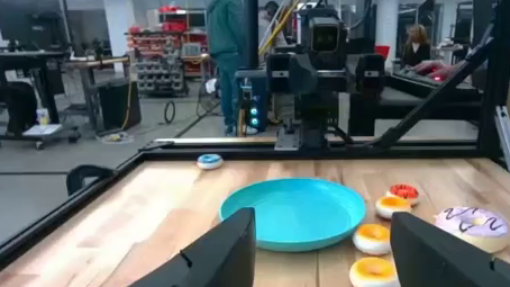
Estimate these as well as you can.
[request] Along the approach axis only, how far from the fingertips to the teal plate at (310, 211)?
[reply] Approx. 34.9 cm
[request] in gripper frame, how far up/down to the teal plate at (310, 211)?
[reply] Down: 17.7 cm
